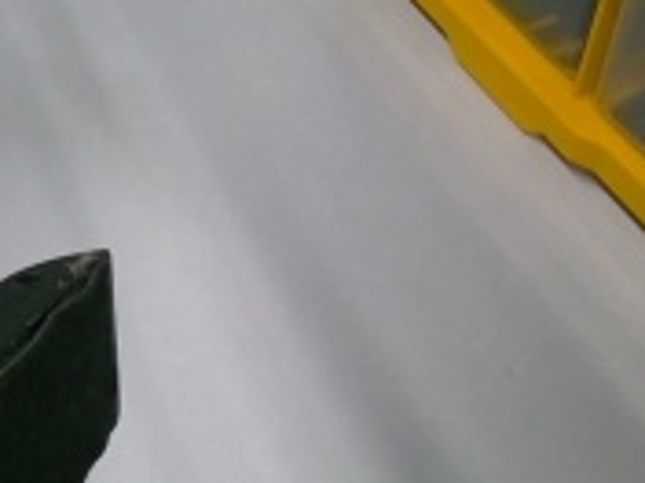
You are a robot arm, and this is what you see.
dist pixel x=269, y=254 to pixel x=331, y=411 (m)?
0.063
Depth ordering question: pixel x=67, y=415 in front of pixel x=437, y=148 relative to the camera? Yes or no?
yes
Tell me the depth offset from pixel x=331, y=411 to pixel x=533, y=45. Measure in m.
0.052
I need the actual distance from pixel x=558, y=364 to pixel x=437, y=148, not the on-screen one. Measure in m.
0.096
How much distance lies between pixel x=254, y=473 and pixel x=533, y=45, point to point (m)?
0.184
